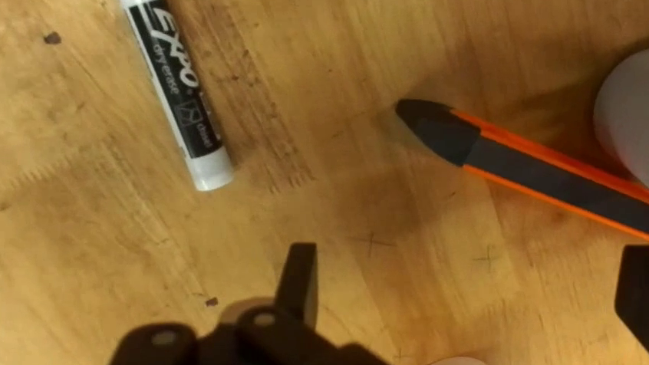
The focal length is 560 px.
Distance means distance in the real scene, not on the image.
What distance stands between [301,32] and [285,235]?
0.317 ft

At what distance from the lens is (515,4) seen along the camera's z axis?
0.820 ft

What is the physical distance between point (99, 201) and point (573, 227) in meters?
0.24

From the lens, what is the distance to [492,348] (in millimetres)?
317

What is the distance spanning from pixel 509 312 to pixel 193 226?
17.8cm

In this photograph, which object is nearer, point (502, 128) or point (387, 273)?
point (502, 128)

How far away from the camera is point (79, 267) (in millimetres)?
272

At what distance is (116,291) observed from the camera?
278mm

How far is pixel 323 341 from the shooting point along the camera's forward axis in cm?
10.3

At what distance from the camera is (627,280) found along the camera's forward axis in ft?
0.49

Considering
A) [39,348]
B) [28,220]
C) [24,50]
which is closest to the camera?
[24,50]

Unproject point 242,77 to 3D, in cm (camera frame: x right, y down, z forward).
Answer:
(-3.5, -4.6, 24.9)

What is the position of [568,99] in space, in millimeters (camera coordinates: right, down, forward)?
(120, -41, 268)

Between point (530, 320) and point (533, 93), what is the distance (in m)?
0.13

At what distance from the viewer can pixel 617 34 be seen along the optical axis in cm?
26.0

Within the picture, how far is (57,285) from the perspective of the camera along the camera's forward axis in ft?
0.90

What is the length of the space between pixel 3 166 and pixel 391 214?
0.17m

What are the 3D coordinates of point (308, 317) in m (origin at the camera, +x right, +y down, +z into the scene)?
(-0.004, 0.032, 0.132)

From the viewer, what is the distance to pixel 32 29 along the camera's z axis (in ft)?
0.77

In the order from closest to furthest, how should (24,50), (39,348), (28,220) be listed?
(24,50) → (28,220) → (39,348)

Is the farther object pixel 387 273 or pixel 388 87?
pixel 387 273

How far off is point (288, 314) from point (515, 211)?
200mm

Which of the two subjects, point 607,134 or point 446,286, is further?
point 446,286
